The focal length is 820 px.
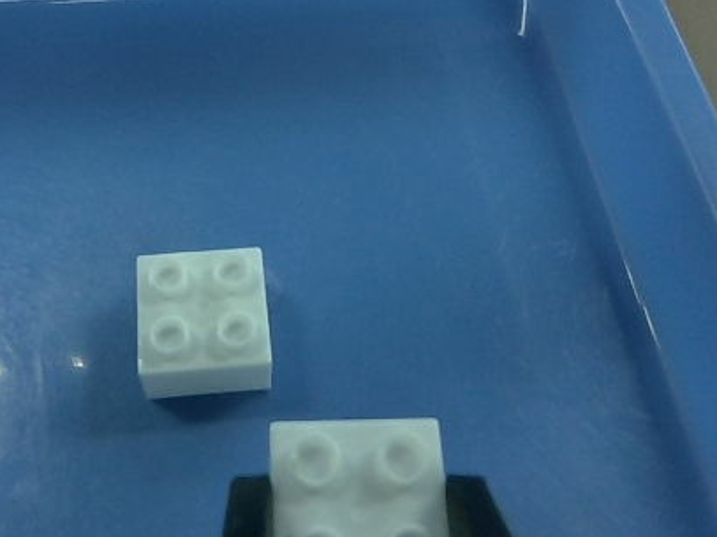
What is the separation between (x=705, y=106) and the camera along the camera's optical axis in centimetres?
22.9

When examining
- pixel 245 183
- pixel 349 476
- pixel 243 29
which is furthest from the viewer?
pixel 243 29

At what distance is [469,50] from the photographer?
0.276m

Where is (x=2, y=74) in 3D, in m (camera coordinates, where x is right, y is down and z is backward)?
(-0.113, -0.062, -0.251)

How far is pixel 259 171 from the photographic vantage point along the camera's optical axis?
0.803 feet

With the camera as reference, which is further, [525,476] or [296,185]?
[296,185]

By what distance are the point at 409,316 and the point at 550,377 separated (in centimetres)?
4.0

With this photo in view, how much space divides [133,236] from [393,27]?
0.116 meters

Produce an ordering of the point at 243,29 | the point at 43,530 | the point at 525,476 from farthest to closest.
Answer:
1. the point at 243,29
2. the point at 525,476
3. the point at 43,530

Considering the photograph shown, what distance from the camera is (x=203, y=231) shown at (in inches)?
9.19

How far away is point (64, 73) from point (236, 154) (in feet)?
0.209

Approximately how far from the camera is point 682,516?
0.694 ft

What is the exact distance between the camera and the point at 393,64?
0.886 ft

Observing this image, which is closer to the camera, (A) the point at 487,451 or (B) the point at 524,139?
(A) the point at 487,451

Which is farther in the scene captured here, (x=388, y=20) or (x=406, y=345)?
(x=388, y=20)

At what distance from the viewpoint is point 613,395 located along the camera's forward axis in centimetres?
22.4

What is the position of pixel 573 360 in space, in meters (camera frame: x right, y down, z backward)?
(0.058, 0.025, -0.228)

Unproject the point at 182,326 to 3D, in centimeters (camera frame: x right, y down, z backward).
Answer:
(-4.2, 1.4, -19.5)

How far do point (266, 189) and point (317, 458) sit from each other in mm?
110

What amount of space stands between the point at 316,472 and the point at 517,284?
106 millimetres

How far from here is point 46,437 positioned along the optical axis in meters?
0.202

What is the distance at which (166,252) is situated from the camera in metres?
0.229

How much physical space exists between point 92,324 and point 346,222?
77mm
